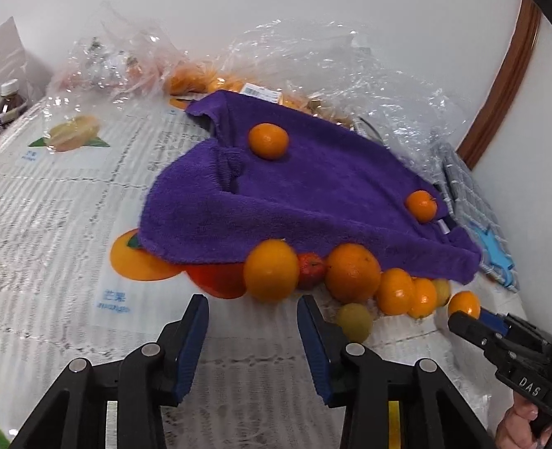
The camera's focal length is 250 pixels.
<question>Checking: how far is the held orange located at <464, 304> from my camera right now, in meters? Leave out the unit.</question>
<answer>0.160</answer>
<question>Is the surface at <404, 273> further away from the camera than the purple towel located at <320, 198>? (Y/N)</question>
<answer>N</answer>
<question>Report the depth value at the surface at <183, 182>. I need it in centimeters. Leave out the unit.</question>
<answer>13.6</answer>
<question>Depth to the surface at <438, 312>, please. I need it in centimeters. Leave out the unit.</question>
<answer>20.1</answer>
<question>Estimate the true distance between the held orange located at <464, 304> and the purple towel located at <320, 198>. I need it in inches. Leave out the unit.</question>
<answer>6.5</answer>
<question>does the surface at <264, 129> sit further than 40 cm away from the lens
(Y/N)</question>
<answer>N</answer>
